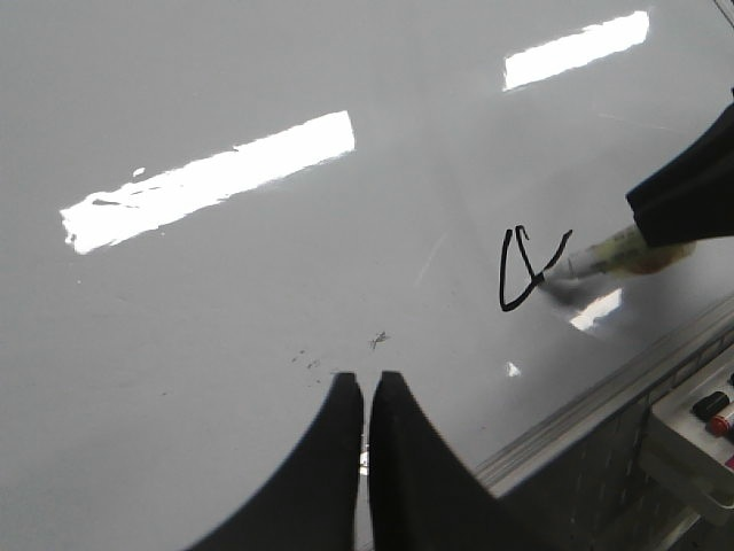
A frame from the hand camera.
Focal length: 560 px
How far away does pixel 645,210 sit from the point where this was shot in centimeters?

I'd estimate 29.9 cm.

Judging from the image, how far is pixel 504,441 from pixel 541,364 in centimeters?

Around 5.0 cm.

How far is pixel 541,364 from where the picture was taken in centimeters?

Roughly 31.8 cm.

From where this photo was taken, how far away is pixel 504,441 in centimeters?

Around 29.4 cm.

Say which is more distant from the camera: pixel 500,251 or pixel 641,423.

It's pixel 641,423.

Does pixel 379,229 lie beyond 10 cm of the camera? Reply YES or NO.

YES

Distance of pixel 421,253 from the lens in centimeters?

The camera is 31.8 cm from pixel 421,253.

Calculate the distance from pixel 379,229 to pixel 641,423. [centimeters]

Straight line: 34.1 cm.

